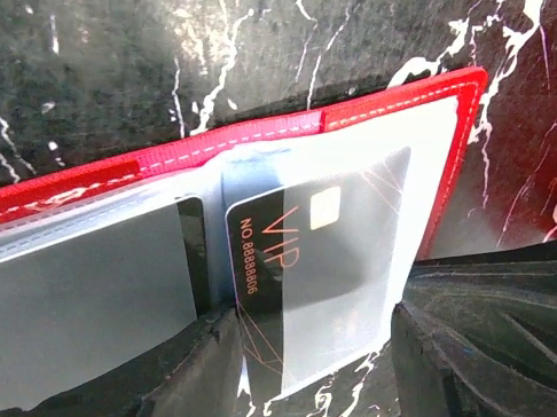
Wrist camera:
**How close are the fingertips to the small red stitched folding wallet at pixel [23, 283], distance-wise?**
approximately 7.8 centimetres

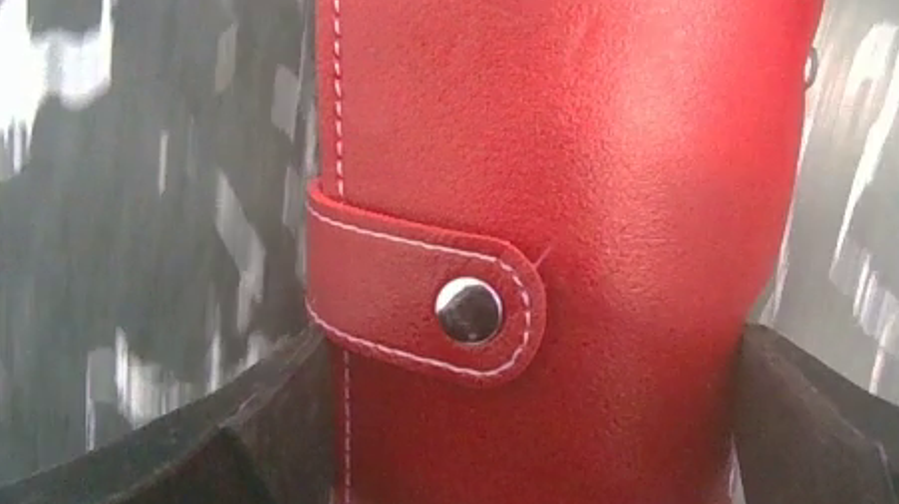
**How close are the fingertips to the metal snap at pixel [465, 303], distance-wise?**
approximately 3.7 centimetres

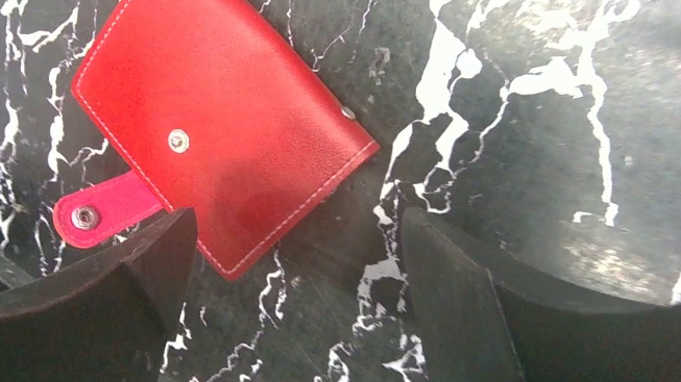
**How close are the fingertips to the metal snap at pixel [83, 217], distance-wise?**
approximately 8.1 centimetres

